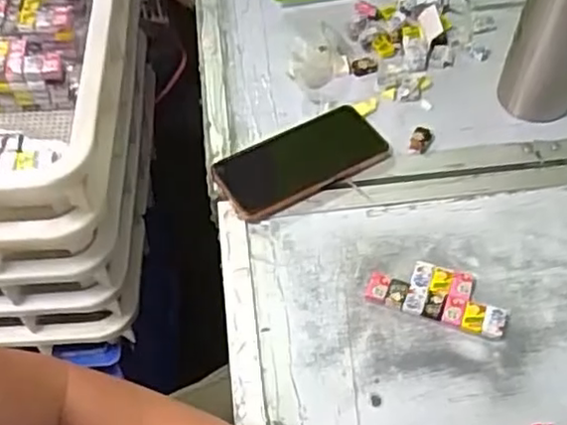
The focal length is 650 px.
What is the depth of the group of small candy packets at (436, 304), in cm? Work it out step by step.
Opposite edges: (368, 277), (507, 322)
Real size parallel to the image plane ~ 12.7 cm
Apparent size = sqrt((507 - 368)**2 + (322 - 277)**2) = 146 px
Distance = focal length * real size / apparent size = 650 * 12.7 / 146 = 56.5 cm
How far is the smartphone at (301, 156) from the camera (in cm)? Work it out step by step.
Opposite edges: (225, 198), (373, 126)
Real size parallel to the image plane ~ 16.2 cm
Apparent size = sqrt((373 - 225)**2 + (198 - 126)**2) = 165 px
Distance = focal length * real size / apparent size = 650 * 16.2 / 165 = 63.8 cm
